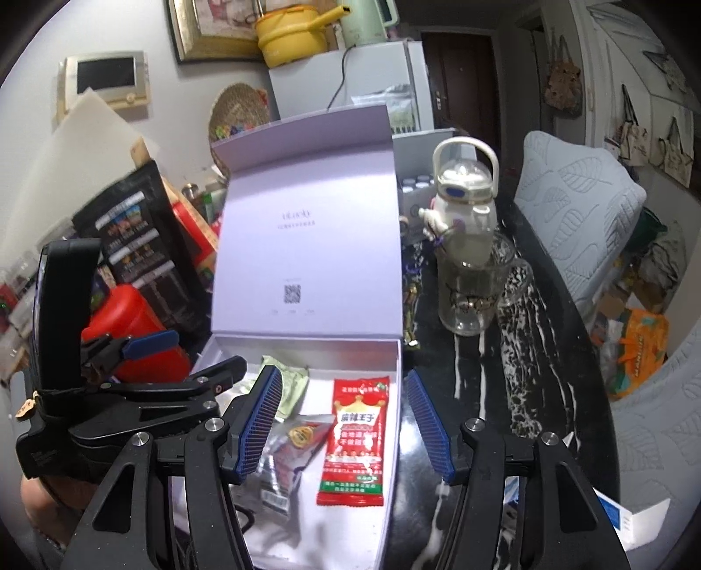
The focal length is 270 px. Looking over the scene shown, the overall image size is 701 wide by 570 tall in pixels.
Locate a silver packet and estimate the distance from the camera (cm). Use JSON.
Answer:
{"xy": [285, 456], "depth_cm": 18.9}

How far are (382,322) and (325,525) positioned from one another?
19.8 cm

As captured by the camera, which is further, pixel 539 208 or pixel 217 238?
pixel 539 208

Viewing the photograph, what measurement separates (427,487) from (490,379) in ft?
0.44

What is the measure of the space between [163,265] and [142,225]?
62 mm

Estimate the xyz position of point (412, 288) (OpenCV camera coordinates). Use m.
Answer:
(0.082, -0.013, 0.324)

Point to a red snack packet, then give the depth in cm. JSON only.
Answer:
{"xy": [357, 436], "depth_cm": 22.6}

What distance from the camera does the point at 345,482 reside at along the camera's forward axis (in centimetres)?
19.4

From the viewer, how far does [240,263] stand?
300 millimetres

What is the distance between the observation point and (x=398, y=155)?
0.44 meters

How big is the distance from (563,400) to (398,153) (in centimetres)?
46.5

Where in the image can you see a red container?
(131,333)

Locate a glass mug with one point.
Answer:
(477, 293)

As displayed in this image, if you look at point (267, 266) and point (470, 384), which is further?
point (267, 266)

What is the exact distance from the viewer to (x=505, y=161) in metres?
2.79

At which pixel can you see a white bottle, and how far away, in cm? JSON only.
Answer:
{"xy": [464, 197], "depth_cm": 30.2}

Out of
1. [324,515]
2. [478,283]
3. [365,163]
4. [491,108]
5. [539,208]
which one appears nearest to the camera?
[324,515]

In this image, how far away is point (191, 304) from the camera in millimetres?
345

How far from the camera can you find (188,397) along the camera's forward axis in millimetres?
122

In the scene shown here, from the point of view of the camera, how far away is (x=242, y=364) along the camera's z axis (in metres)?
0.18

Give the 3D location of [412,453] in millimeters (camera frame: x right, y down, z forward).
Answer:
(63, 143, 216)

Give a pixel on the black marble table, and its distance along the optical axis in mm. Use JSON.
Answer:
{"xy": [525, 373], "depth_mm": 246}

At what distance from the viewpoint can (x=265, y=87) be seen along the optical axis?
761 millimetres
